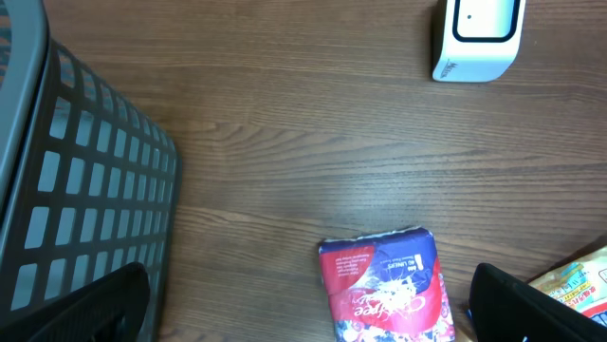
- the snack bag @ x=382, y=276 sideways correction (cm; positive means left): -8.7
- the snack bag @ x=382, y=276 distance along gripper axis (cm): 18.6
